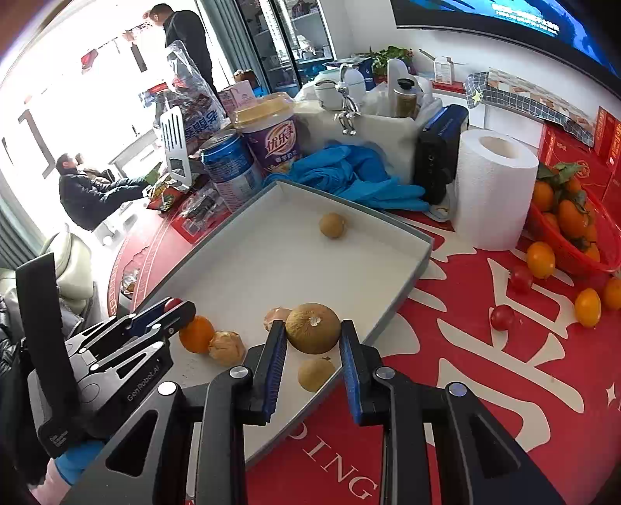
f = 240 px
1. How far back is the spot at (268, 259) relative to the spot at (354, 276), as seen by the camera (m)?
0.039 meters
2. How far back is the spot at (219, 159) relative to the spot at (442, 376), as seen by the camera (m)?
0.108 meters
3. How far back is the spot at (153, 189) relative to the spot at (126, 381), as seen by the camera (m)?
0.329 meters
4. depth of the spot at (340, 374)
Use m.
0.145 meters
